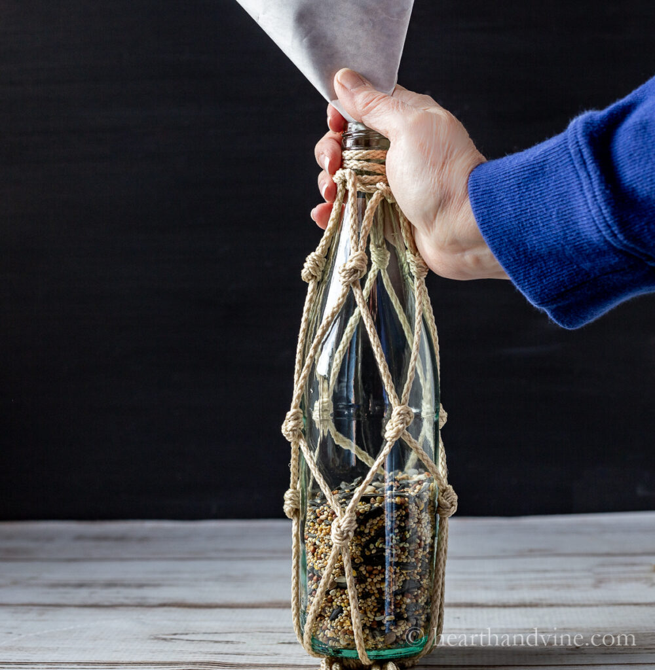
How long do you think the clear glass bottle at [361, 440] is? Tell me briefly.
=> The object referred to as the clear glass bottle at [361, 440] is roughly 28.5 cm long.
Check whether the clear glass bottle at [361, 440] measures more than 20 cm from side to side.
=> No.
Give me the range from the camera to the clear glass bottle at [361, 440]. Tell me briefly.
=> From the viewpoint of this photo, the clear glass bottle at [361, 440] is 63.8 cm away.
